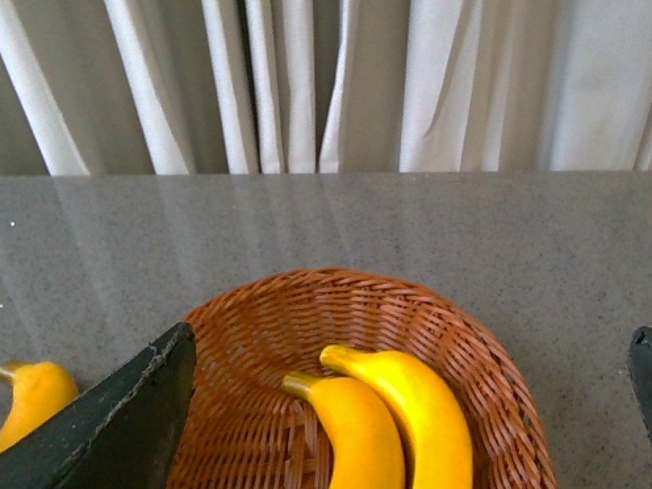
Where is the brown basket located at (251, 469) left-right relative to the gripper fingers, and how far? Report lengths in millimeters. Left 77 millimeters
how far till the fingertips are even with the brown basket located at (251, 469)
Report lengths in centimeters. 11.4 centimeters
